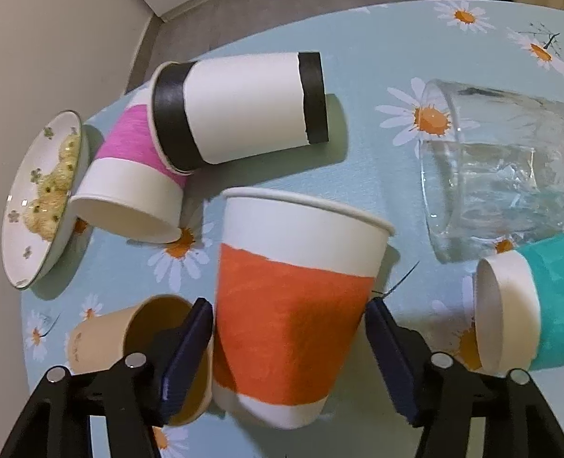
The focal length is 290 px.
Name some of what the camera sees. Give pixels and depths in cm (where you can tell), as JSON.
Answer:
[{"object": "clear glass tumbler", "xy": [513, 168]}, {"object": "orange-banded paper cup", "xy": [295, 296], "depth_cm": 9.3}]

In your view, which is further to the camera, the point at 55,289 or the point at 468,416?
the point at 55,289

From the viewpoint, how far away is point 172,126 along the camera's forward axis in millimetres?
139

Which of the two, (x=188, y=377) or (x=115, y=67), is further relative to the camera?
(x=115, y=67)

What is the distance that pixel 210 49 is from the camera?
881mm

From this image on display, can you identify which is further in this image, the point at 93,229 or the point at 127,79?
the point at 127,79

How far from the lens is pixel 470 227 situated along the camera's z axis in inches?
5.31

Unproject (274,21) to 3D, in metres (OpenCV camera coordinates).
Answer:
(-0.028, -0.729, 0.831)

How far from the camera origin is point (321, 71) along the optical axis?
0.132 meters

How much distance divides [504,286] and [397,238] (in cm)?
7.0

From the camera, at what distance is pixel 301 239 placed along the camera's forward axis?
0.088 metres

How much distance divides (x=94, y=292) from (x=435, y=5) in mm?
396

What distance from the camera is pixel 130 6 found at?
85.5 cm

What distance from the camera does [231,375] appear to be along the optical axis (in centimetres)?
10.1

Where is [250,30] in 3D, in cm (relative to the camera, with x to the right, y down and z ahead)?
(-11.5, -70.3, 85.0)

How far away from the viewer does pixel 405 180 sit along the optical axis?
0.504 ft

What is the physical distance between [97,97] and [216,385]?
99.1 cm

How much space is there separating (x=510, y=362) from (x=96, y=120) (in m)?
0.407
